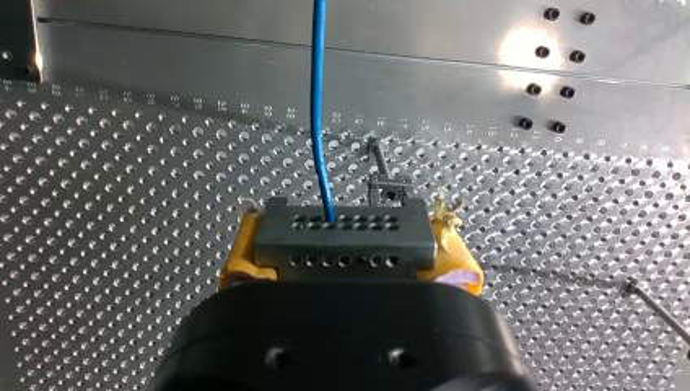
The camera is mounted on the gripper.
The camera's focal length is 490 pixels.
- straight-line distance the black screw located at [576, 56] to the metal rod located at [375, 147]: 18.5 centimeters.
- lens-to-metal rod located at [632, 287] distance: 50.0 centimeters.
